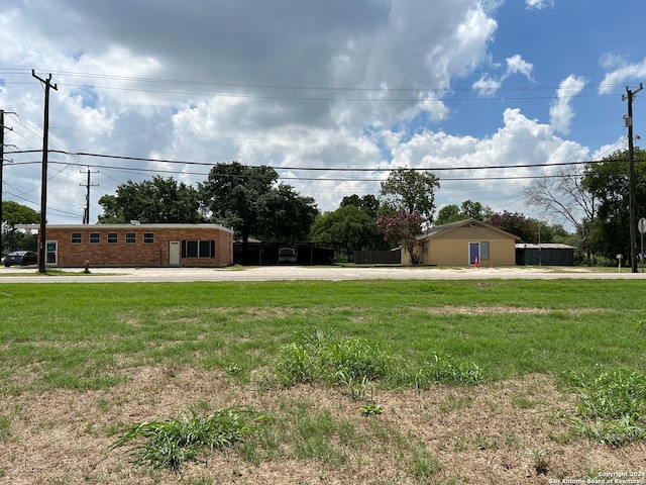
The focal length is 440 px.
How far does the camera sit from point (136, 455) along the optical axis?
2.94 meters

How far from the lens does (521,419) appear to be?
3473mm

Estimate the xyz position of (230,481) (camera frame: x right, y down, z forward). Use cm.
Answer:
(-56, 145, 266)

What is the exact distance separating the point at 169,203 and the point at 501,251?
3703 cm

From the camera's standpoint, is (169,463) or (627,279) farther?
(627,279)

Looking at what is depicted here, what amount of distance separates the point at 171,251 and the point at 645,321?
105 ft

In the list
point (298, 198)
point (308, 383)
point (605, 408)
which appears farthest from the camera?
point (298, 198)

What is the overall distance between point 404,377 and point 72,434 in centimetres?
292

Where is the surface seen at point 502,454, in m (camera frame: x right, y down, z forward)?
(1.21, 1.43, 2.96)

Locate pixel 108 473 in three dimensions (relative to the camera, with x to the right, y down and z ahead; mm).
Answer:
(-1347, 1448, 2748)

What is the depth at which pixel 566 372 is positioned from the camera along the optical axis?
4543 millimetres

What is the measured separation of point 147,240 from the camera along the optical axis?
34000mm

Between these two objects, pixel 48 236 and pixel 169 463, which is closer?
pixel 169 463

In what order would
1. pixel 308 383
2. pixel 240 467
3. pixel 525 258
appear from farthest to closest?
pixel 525 258
pixel 308 383
pixel 240 467

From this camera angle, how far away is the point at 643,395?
374 cm

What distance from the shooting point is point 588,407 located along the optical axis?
11.7ft

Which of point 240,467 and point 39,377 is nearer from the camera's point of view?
point 240,467

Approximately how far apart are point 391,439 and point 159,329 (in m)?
5.10

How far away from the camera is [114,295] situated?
1269cm

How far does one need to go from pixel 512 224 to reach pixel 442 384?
56.5 meters

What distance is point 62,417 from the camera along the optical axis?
3566mm

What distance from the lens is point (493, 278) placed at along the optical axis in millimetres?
18219

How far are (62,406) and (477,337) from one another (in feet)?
16.8
